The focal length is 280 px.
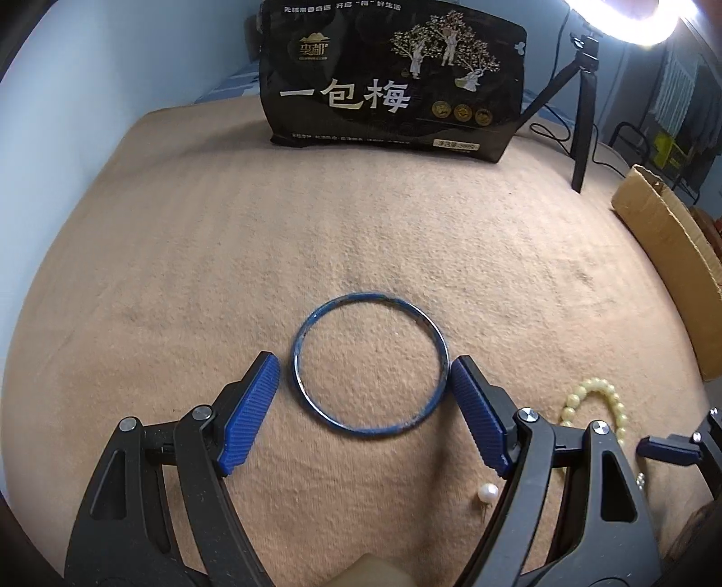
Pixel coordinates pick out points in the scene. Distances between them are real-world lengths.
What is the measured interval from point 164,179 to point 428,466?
0.292 m

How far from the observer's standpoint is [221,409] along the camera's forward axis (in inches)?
2.86

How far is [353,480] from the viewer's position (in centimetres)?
8.9

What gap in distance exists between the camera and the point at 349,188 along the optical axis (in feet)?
0.623

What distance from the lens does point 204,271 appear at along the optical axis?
0.142 m

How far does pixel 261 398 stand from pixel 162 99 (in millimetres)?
546

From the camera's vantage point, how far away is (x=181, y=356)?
11.2 centimetres

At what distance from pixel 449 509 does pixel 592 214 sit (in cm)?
29.2

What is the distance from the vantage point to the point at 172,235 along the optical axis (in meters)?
0.157

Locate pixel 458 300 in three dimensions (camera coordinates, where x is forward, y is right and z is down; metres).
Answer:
(0.140, 0.051, 0.008)

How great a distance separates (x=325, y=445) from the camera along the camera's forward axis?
0.319 feet

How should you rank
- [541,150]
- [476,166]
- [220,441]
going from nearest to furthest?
[220,441] → [476,166] → [541,150]

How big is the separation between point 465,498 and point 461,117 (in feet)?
0.882

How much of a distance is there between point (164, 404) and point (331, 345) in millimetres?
88

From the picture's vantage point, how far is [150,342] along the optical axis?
11.3 centimetres

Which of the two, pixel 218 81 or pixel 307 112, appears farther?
pixel 218 81

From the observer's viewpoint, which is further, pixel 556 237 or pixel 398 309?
pixel 556 237

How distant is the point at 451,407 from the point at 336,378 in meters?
0.051

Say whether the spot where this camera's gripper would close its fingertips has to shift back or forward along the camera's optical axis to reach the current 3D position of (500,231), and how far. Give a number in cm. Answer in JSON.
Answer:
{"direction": "forward", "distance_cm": 4.4}

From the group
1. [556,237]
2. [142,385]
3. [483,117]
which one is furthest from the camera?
[483,117]

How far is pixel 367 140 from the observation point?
0.226m

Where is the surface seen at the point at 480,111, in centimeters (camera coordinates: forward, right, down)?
(19.6, 10.5, -15.5)

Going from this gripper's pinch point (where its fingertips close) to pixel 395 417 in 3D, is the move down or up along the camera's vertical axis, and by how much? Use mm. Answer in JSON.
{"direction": "down", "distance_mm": 20}

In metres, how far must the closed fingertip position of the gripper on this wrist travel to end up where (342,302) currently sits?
0.029

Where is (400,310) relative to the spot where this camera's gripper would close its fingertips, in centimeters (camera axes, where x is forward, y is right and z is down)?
(0.5, 1.9, -2.2)

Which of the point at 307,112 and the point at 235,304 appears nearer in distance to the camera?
the point at 235,304

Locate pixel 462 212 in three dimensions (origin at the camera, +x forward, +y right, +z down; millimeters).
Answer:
(183, 71, -51)
